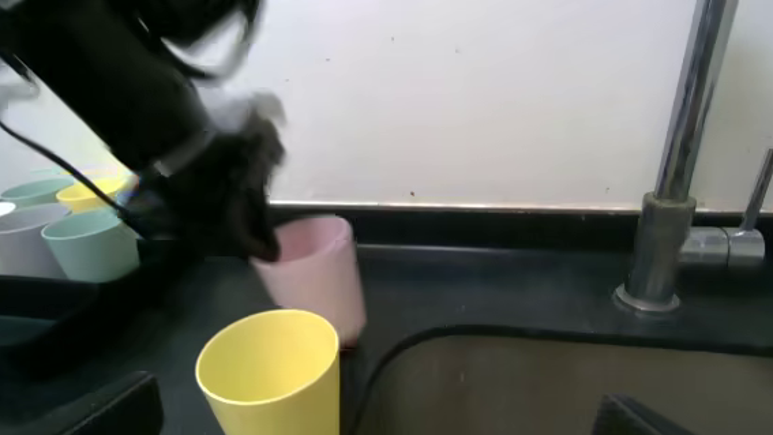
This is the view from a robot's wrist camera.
Prompt: What advance is still needed to bring the fingertips level with the faucet at (687,150)?
Response: 258 mm

Prompt: to reach the faucet at (687,150) do the jaws go right?
Response: yes

